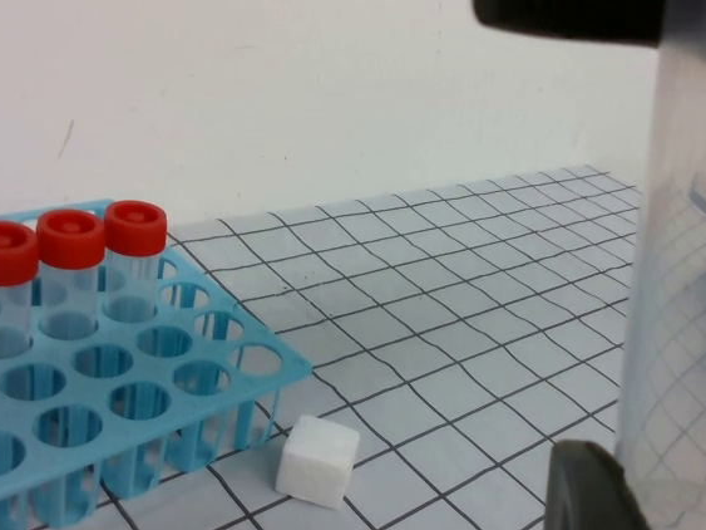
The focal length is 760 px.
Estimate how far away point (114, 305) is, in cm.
39.0
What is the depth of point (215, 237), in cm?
63.7
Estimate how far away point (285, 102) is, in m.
0.647
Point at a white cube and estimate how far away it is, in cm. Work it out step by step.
Pixel: (319, 451)
Edge pixels: (305, 500), (329, 421)
Size in pixels = √((329 − 305)² + (500 − 421)²) = 83 px
Real size ≈ 4.2 cm
Depth = focal length × real size / size in pixels = 760 × 4.2 / 83 = 38.5 cm
